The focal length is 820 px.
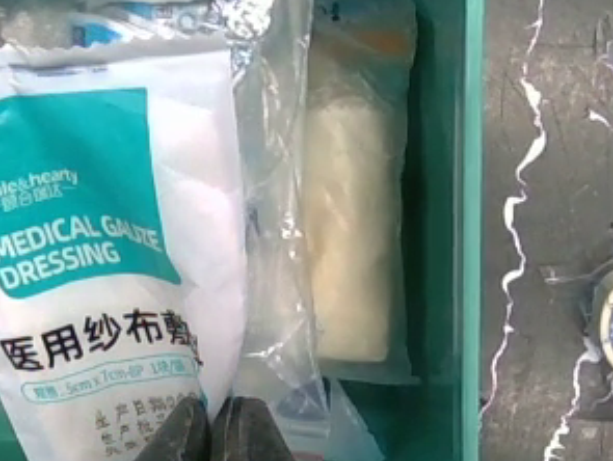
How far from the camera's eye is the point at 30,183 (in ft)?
0.453

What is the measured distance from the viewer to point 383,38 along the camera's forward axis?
0.709 feet

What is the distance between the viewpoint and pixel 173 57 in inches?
5.37

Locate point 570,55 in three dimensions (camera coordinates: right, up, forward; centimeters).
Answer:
(8.0, 5.3, 26.2)

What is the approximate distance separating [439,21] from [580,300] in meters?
0.122

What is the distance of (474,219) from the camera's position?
14.6 cm

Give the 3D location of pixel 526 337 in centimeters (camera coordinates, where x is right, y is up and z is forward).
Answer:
(7.2, -3.6, 27.2)

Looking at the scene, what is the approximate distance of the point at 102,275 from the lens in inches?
5.60

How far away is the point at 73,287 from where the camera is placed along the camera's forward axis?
0.142m

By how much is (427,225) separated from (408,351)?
0.036 metres

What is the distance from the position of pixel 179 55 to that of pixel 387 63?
0.091 metres

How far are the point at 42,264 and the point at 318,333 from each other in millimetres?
93

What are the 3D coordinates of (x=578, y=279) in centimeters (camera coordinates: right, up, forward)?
(8.7, -1.6, 26.8)

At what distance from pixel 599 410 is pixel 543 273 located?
5.1 cm

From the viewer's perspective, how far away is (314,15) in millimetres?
221

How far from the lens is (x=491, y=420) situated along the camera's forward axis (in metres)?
0.275

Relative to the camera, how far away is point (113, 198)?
0.461 feet
